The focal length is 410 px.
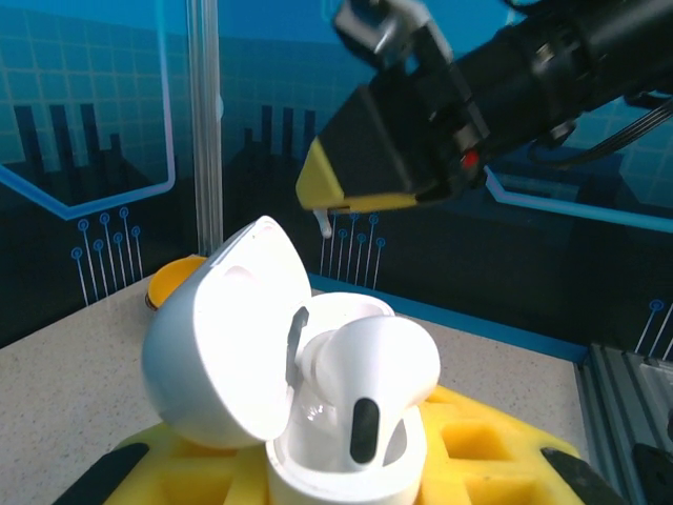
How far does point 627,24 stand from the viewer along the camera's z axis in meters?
0.174

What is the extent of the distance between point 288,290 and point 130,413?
458 mm

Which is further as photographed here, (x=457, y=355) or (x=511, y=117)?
(x=457, y=355)

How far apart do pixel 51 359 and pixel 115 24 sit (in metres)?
0.471

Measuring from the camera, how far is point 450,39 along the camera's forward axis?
22.99 inches

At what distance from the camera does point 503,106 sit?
0.629ft

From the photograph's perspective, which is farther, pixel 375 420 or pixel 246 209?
pixel 246 209

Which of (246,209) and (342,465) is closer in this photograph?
(342,465)

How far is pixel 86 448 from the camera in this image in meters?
0.403

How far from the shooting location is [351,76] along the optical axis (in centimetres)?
65.5

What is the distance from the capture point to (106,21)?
57.2cm

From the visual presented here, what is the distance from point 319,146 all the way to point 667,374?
2.137 ft

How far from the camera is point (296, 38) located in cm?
67.0

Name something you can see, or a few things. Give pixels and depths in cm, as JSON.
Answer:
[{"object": "white charging case", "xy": [315, 477], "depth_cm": 4.9}]

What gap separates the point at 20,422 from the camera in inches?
16.75

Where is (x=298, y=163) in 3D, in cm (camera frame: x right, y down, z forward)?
(-7.0, -16.0, 74.5)

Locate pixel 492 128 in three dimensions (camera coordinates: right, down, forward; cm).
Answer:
(7.6, -6.0, 19.7)

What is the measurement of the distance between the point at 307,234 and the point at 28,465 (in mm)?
524
